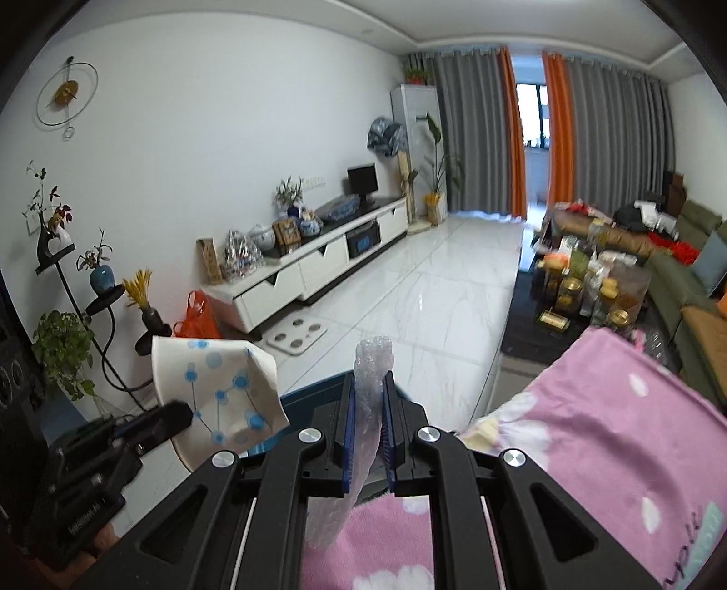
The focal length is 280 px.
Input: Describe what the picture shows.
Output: A black gripper holds clear bubble wrap above a pink floral cloth, in a home with plants, a white cabinet, a cluttered table and grey and orange curtains.
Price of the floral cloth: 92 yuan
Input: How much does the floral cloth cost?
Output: 92 yuan
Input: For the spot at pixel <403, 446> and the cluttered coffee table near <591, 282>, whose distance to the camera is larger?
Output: the cluttered coffee table near <591, 282>
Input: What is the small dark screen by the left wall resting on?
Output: It is on top of the long, low white cabinet with a dark top.
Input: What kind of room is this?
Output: It is a living room with a glossy white tiled floor.
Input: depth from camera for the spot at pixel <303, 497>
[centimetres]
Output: about 6 cm
